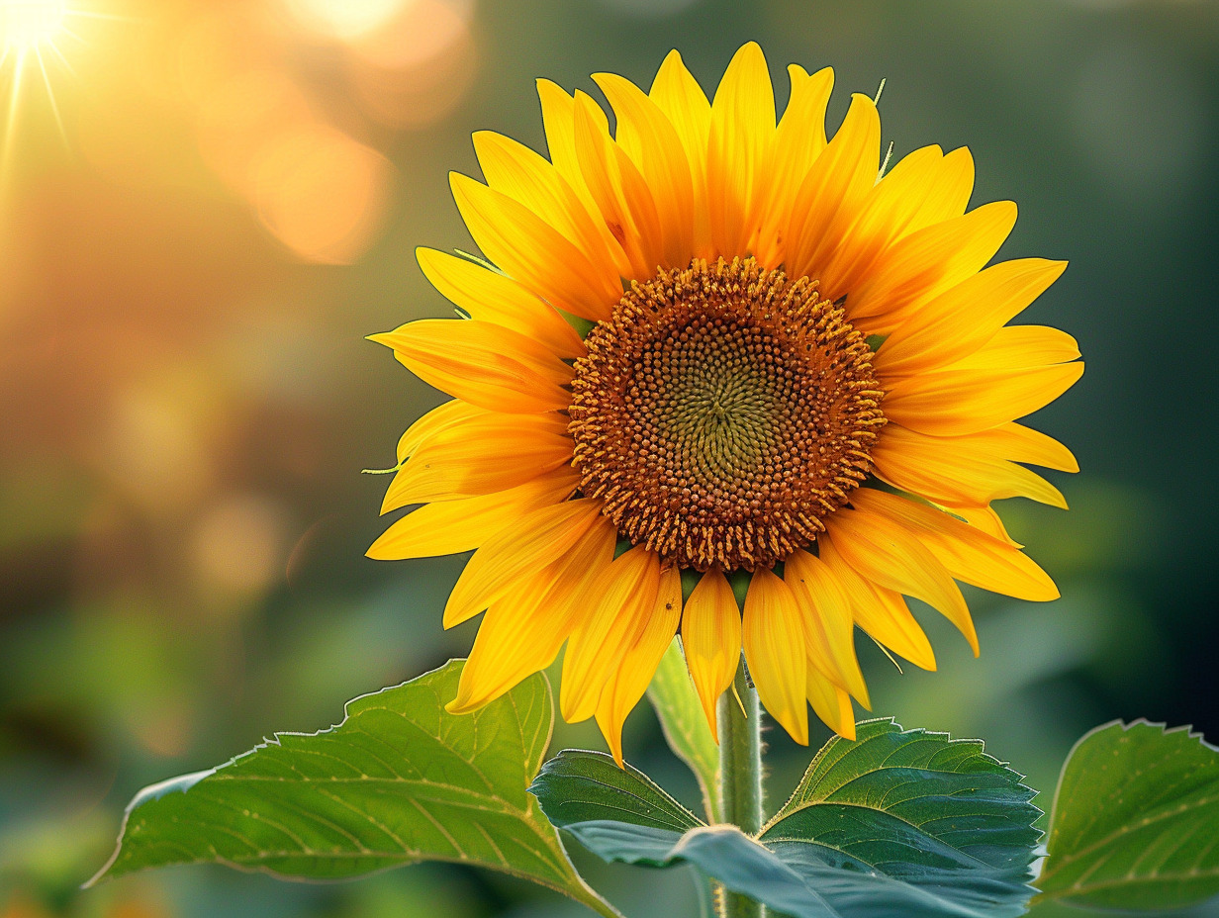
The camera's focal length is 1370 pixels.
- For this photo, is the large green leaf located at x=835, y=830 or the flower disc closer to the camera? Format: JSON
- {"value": "large green leaf"}
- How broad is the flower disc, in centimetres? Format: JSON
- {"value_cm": 7}
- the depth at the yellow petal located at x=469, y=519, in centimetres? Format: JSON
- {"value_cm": 33}
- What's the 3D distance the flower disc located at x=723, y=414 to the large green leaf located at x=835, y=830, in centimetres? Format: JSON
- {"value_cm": 11}
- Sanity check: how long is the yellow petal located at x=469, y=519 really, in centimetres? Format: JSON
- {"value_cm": 5}
